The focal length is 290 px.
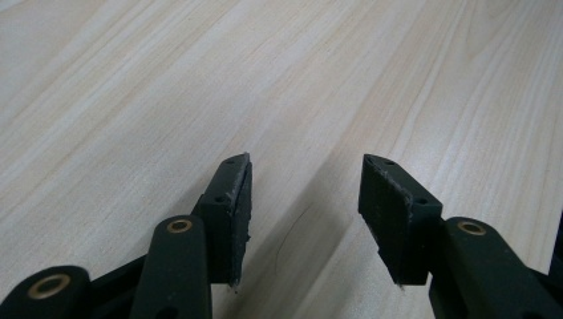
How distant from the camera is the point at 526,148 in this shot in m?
0.147

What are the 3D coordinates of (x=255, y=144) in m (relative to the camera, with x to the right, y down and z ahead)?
(-0.011, -0.007, 0.126)

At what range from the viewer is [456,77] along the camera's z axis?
0.155 metres

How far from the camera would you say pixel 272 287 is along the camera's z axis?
0.355 ft

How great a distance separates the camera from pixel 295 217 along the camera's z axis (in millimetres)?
118

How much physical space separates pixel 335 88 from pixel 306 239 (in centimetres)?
7.4

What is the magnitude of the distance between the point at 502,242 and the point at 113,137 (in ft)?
0.433

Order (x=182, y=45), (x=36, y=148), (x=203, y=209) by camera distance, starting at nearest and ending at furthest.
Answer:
(x=203, y=209) → (x=36, y=148) → (x=182, y=45)

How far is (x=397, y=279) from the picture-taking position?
0.074 metres

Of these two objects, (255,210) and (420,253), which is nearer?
(420,253)

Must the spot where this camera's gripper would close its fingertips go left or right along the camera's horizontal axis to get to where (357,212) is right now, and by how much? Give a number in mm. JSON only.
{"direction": "right", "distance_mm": 21}

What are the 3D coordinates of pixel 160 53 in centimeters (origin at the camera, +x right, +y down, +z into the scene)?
(-5.7, -4.9, 13.4)

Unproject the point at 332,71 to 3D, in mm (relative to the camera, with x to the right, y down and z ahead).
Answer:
(26, -45, 145)

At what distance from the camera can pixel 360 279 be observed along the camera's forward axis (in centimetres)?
11.4

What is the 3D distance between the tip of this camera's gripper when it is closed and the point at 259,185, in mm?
20

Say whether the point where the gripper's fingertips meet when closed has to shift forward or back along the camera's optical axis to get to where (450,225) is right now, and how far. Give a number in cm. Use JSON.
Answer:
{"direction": "back", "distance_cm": 4.8}

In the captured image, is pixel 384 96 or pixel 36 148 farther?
pixel 384 96

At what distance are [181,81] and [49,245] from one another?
8.1 centimetres

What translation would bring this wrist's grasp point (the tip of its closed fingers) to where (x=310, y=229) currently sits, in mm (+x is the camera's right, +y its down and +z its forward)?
(2, 21, 4)

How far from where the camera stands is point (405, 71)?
0.498ft

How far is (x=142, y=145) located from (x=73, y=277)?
7.5cm

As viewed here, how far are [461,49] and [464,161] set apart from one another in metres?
0.069

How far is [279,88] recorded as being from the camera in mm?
137

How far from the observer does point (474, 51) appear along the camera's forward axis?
16.4 centimetres

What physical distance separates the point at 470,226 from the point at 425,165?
0.074 metres

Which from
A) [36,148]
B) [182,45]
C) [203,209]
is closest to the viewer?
[203,209]
